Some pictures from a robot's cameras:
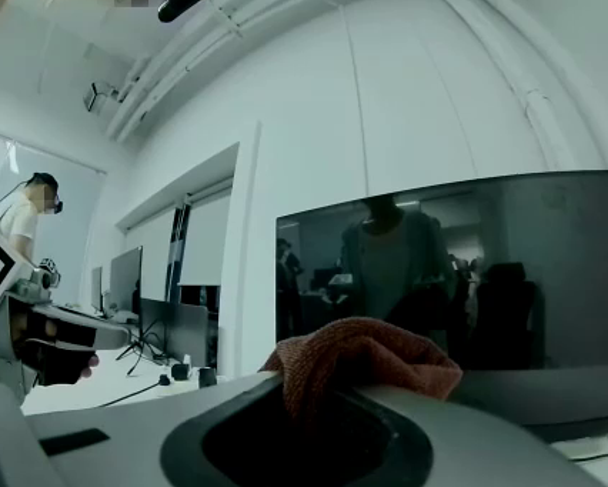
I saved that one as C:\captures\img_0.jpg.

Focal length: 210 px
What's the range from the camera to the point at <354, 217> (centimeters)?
Estimated at 34.9 centimetres.
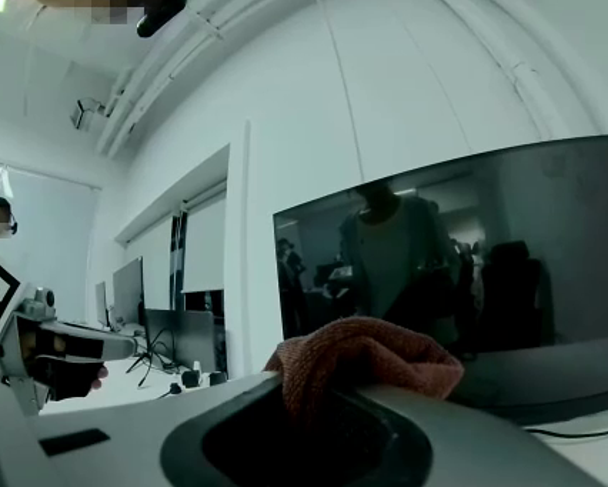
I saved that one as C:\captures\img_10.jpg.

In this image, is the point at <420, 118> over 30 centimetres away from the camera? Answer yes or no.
yes
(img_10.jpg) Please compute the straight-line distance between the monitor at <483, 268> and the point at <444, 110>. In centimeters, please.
~53.9 centimetres
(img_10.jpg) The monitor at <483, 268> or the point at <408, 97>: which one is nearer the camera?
Looks like the monitor at <483, 268>.
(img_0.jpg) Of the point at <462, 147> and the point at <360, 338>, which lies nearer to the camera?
The point at <360, 338> is in front.
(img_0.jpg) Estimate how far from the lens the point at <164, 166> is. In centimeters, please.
About 153.0 centimetres from the camera.
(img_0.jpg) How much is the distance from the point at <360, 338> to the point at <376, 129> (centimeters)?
Close to 73.8 centimetres.
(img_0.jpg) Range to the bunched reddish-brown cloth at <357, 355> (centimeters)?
It's 8.6 centimetres away.
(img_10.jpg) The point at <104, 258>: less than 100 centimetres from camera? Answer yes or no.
no
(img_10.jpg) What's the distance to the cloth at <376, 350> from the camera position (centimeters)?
8.8 centimetres.
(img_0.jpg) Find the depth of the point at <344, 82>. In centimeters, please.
78.3 centimetres from the camera.
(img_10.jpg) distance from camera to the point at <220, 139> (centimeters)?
103.1 centimetres.
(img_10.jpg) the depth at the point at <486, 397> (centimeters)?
19.2 centimetres.
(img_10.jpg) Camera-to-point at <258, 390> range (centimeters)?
That's 8.1 centimetres.
